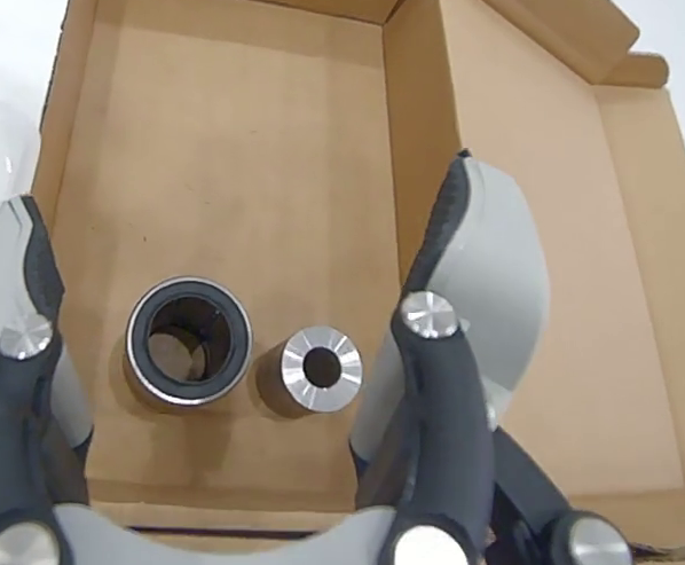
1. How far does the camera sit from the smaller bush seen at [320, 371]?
270 millimeters
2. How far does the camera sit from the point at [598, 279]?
379 millimeters
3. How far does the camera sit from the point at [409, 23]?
357 millimeters
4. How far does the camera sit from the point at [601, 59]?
444 millimeters
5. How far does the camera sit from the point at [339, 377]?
263 millimeters
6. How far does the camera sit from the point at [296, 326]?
314 millimeters
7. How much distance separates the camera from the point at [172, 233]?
300 millimeters
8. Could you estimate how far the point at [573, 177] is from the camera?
389 millimeters
